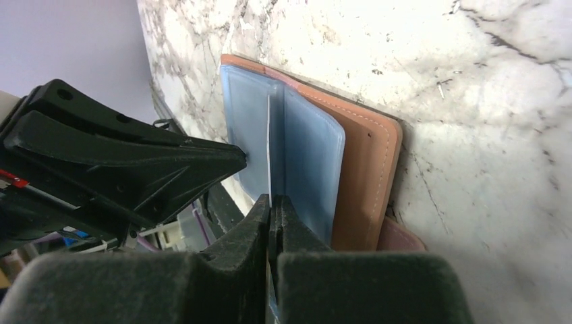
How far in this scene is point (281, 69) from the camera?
159mm

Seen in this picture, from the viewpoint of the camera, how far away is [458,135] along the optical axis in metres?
0.084

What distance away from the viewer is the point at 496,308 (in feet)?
0.287

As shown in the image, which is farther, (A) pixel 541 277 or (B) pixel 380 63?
(B) pixel 380 63

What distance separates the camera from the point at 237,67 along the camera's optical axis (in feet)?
0.608

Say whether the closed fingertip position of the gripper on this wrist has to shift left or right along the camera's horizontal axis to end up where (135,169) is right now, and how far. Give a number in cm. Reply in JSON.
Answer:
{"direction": "left", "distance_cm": 8.9}

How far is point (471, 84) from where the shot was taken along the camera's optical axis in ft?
0.254

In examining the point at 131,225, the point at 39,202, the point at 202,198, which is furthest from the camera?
the point at 202,198

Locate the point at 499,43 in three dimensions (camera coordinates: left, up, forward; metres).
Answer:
(-0.051, 0.029, 0.070)

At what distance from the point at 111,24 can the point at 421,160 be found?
672 mm

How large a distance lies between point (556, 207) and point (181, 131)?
47.9 centimetres

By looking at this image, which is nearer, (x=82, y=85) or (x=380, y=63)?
(x=380, y=63)

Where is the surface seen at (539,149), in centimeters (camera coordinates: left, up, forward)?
(-5.9, 0.3, 6.8)

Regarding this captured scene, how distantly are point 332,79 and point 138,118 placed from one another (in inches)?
26.77

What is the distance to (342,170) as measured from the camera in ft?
0.408

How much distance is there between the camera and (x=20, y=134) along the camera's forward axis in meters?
0.143

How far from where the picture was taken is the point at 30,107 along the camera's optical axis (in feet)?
0.523

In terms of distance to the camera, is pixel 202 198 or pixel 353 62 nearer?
pixel 353 62

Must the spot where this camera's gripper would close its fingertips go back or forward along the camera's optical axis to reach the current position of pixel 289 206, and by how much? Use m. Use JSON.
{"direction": "back", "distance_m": 0.025}

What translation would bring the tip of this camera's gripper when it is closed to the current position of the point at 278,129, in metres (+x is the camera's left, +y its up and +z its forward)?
(-0.002, 0.036, 0.006)

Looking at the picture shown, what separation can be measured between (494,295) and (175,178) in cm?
17.6

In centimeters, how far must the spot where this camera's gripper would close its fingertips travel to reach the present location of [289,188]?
1.5

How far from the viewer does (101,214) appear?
18.8 cm

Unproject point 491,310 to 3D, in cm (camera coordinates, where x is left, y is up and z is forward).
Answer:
(-6.3, -4.5, 8.9)

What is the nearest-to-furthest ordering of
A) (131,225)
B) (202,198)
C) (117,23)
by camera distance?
(131,225), (202,198), (117,23)

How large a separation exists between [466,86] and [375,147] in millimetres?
35

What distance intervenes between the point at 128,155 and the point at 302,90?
0.109m
